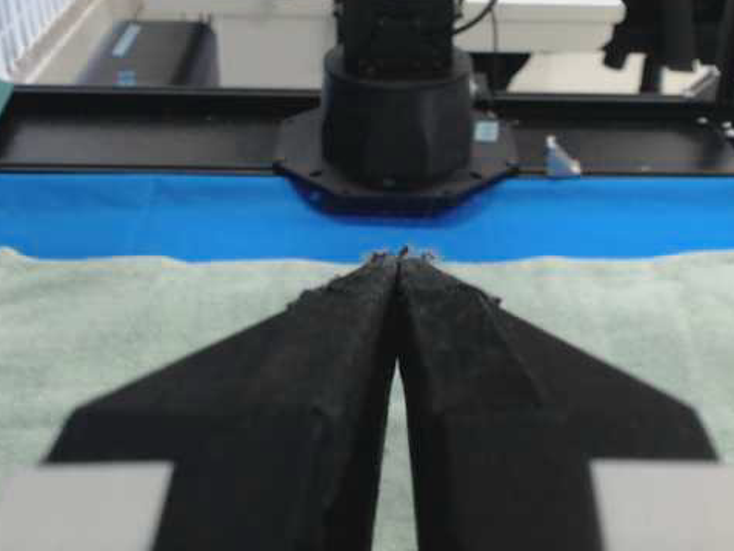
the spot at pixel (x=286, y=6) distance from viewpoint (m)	1.22
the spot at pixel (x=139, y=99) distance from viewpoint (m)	0.70
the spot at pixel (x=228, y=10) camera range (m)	1.22
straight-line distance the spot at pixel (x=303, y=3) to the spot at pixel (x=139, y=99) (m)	0.57
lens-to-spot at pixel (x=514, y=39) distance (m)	1.24
